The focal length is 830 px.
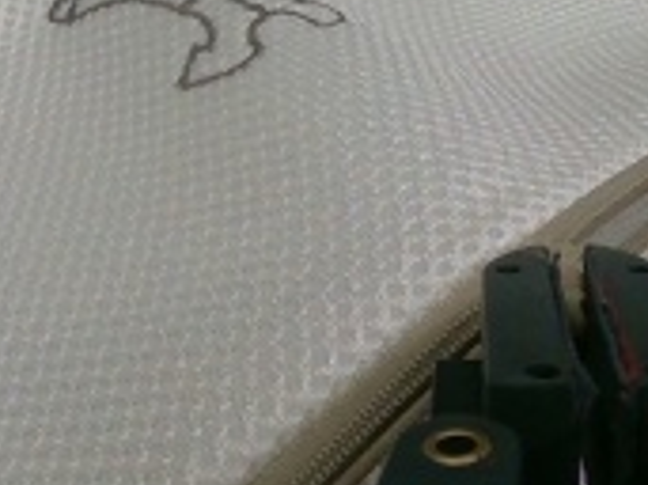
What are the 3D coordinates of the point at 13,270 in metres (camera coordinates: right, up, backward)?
(-0.067, -0.007, -0.199)

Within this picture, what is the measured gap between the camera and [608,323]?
8.8cm

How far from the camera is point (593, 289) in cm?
9.9

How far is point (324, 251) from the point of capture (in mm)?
176

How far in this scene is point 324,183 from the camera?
19.1 cm

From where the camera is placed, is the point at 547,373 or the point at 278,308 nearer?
the point at 547,373

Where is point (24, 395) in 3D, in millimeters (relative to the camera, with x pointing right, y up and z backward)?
(-59, -31, -180)

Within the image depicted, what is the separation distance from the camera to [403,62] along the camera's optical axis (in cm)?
22.3

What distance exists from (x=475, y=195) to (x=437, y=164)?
0.01m

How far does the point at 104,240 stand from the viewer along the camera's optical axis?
200 mm

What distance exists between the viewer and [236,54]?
0.22 meters

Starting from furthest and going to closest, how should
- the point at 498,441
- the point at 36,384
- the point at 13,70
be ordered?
the point at 13,70, the point at 36,384, the point at 498,441

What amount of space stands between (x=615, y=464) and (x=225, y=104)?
15.7 centimetres

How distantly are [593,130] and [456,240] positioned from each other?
5.8cm

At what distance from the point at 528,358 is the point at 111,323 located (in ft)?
0.39

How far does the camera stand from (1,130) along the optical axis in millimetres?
220

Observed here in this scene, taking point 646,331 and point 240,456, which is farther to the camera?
point 240,456

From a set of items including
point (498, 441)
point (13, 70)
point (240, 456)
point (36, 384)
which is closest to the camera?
point (498, 441)

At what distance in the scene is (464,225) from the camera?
0.17 meters

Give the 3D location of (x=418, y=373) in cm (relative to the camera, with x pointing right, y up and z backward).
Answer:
(1.7, -2.2, -14.0)

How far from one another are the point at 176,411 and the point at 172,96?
0.09 metres

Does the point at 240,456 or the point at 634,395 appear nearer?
the point at 634,395
